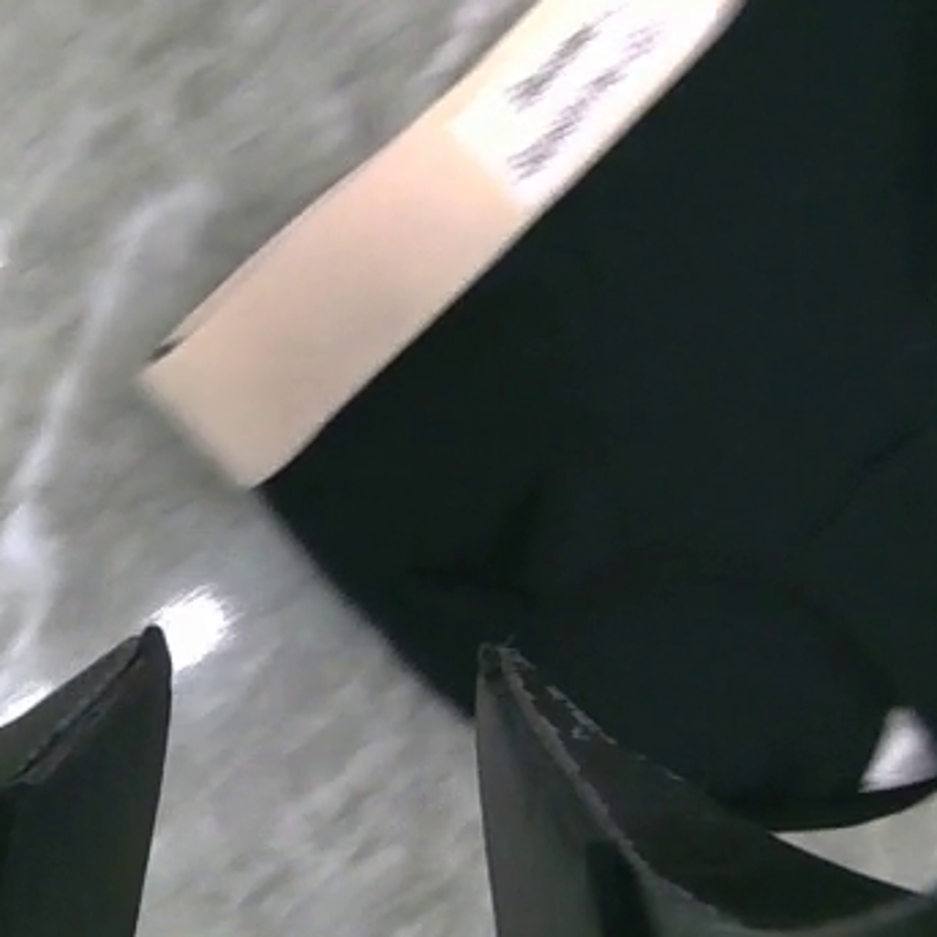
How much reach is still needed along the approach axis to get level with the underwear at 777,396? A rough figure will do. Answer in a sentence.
The gripper's remaining advance to be level with the underwear at 777,396 is 5 in.
